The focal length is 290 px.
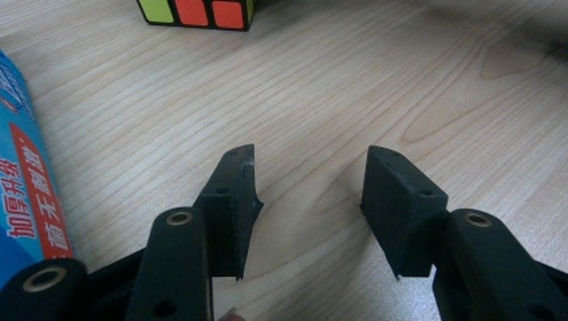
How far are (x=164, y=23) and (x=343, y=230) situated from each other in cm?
14.0

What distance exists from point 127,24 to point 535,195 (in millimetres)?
206

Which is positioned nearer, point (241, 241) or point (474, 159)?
point (241, 241)

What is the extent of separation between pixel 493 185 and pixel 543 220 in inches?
0.77

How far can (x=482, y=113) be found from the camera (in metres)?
0.130

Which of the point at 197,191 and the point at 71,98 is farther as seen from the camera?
the point at 71,98

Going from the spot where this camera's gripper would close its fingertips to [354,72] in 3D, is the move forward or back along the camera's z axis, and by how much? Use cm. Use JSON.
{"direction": "forward", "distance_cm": 2.7}

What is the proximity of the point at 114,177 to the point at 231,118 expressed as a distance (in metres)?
0.052

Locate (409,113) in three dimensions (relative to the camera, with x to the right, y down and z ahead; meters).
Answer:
(0.056, -0.021, 0.129)

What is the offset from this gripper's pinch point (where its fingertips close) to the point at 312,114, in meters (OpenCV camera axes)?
(0.003, -0.028, 0.015)

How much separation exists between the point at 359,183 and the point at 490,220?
50 mm

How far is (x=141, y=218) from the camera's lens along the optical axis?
4.14 inches

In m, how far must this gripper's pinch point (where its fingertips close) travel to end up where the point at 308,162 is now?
0.008

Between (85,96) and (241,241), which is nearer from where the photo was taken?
(241,241)

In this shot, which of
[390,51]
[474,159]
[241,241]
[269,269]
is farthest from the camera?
[390,51]

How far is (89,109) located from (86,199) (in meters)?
0.045

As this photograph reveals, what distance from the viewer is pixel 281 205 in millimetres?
108

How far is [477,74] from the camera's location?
0.462 feet

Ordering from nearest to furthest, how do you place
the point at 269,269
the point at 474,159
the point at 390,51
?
the point at 269,269, the point at 474,159, the point at 390,51

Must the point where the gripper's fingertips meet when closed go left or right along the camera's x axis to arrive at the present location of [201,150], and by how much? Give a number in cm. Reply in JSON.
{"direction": "left", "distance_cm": 4.3}

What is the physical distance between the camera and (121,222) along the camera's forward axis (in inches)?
4.11

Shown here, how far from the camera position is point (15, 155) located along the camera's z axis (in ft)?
0.278

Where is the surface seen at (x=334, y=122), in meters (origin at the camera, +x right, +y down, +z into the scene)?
(0.022, -0.017, 0.126)

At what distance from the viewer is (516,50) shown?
14.9 centimetres

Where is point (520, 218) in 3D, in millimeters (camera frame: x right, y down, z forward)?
(87, 21, 107)

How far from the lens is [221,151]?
0.390 feet

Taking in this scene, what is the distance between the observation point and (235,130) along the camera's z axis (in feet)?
0.406
